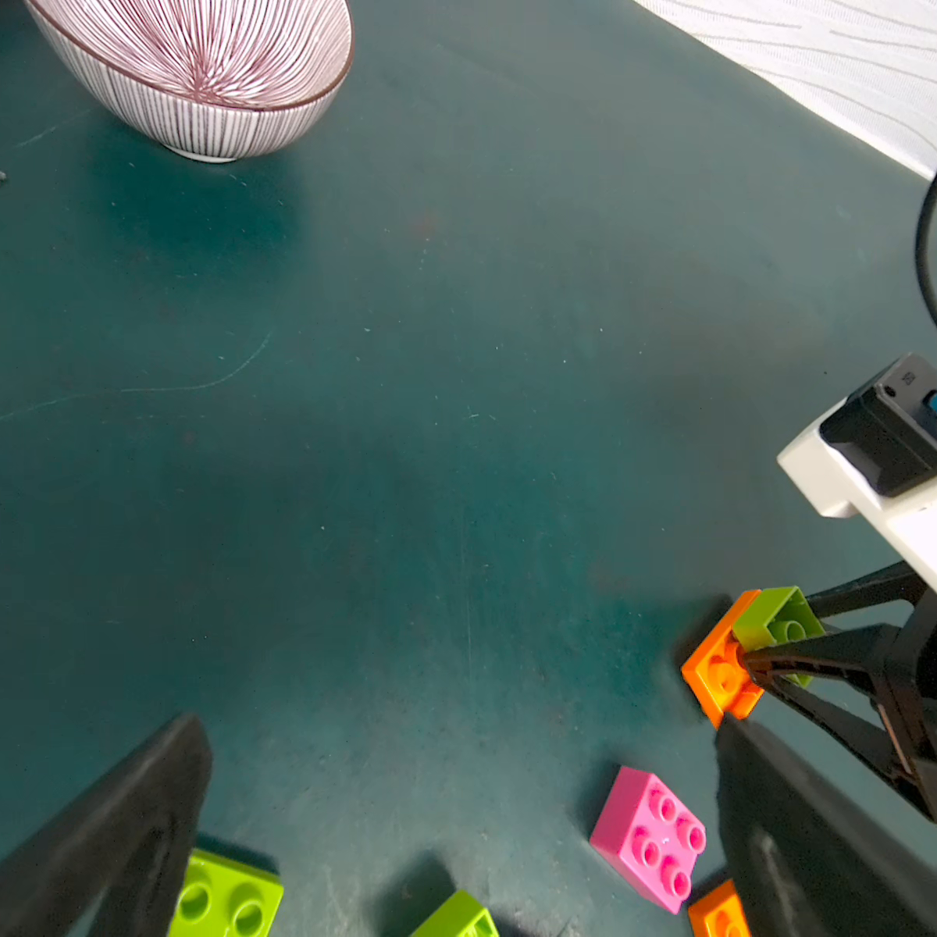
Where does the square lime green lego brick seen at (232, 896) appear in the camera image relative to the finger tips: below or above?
In the camera image, the square lime green lego brick seen at (232, 896) is below the finger tips.
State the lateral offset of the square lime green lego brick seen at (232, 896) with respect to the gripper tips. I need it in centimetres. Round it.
Estimate: 7 centimetres to the left.
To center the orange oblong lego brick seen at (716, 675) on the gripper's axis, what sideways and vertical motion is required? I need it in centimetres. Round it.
The sideways and vertical offset from the gripper's axis to the orange oblong lego brick seen at (716, 675) is 12 centimetres to the right and 11 centimetres down.
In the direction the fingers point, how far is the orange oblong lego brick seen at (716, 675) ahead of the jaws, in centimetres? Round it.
The orange oblong lego brick seen at (716, 675): 11 centimetres.
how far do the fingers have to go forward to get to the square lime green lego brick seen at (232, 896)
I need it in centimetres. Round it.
Still 2 centimetres.
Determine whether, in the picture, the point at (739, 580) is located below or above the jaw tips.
In the picture, the point at (739, 580) is above the jaw tips.
